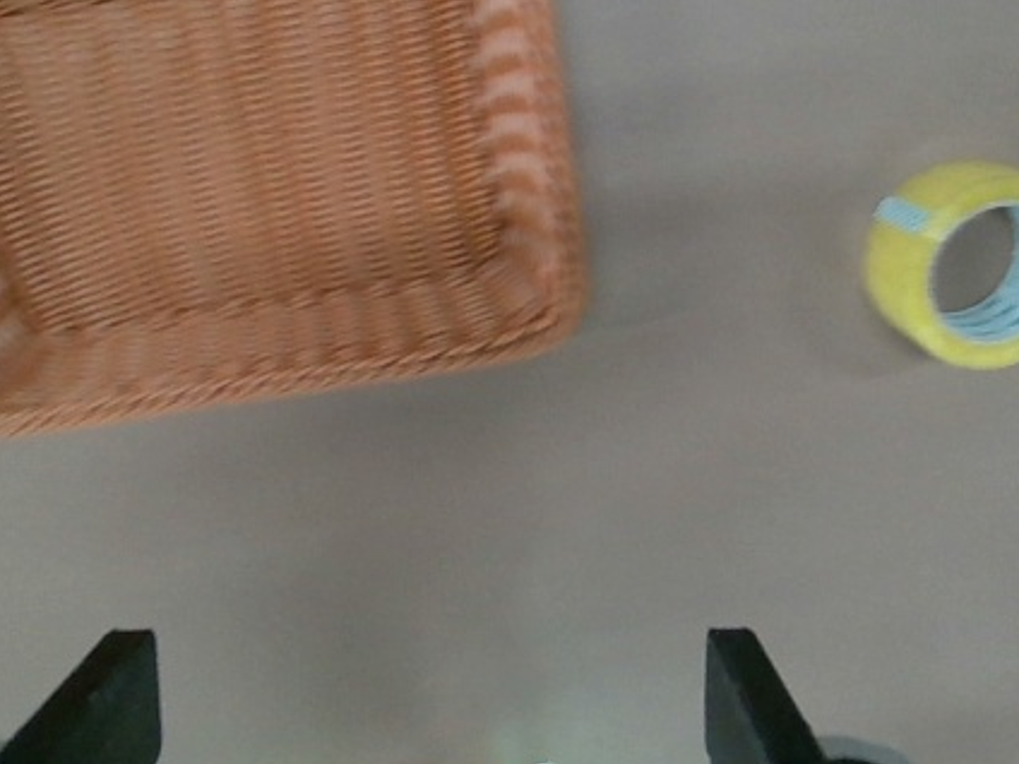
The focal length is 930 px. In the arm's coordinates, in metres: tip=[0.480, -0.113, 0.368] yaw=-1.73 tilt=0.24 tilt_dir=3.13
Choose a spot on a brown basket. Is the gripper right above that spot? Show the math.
Brown basket: at (200, 145)
Going straight down, the gripper lands at: (446, 197)
Error right in the picture ≈ -0.130 m
Error up in the picture ≈ 0.033 m
Picture right, in the arm's axes = (cos(yaw), sin(yaw)) = (cos(-1.73), sin(-1.73)) = (-0.159, -0.987)
Picture up, in the arm's axes = (-sin(yaw), cos(yaw)) = (0.987, -0.159)
Move = error right × picture right + error up × picture up = -0.130 × (-0.159, -0.987) + 0.033 × (0.987, -0.159) = (0.053, 0.123) m
New position = tip + move = (0.480, -0.113) + (0.053, 0.123) = (0.533, 0.010) m
Length of the move = √(0.053² + 0.123²) = 0.134 m
Lined up (within 0.02 m)? 0.134 ≥ 0.02, so no
